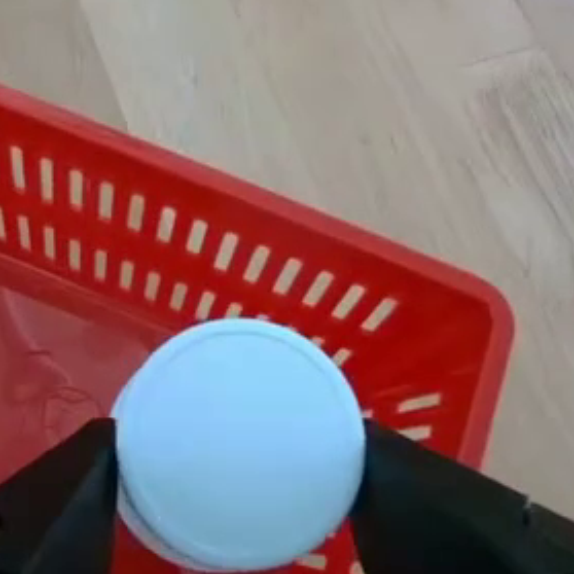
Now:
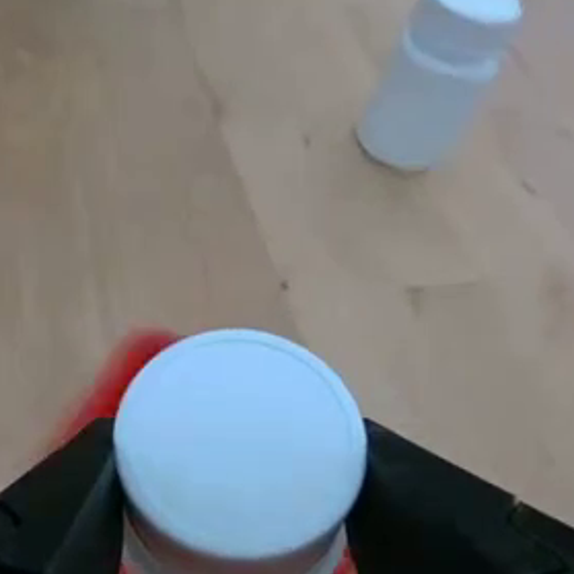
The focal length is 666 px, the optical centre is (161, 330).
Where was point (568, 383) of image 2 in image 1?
[404, 57]
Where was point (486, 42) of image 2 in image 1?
out of view
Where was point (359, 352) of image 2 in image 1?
[162, 51]
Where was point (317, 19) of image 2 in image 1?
out of view
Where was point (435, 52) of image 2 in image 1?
out of view
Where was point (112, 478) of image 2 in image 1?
on the gripper
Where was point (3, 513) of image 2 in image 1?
on the gripper
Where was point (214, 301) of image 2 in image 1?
out of view
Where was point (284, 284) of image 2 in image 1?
out of view
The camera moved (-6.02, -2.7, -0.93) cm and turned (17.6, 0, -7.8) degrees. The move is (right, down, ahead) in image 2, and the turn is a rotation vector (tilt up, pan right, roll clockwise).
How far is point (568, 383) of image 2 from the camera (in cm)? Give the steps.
Same point in image 1: (404, 57)
Lens distortion: small
With the camera's turn undone = (404, 57) rotated by (-17.6, 0, 7.8) degrees = (407, 307)
Disparity in x = 407 − 568 = -161 px
Pixels from centre = 407 − 161 = 246 px
Depth = (focal length × move right − pixels from centre × move ahead) ÷ disparity = (666 × (-6.02) − 246 × (-0.93)) ÷ (-161) = (-4009.32 − (-228.78)) ÷ (-161) = -3780.54 ÷ (-161) = 23.5 cm
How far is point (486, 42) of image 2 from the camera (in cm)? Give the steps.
Same point in image 1: out of view, so can't triangulate
Estimated depth ≈ 24.4 cm
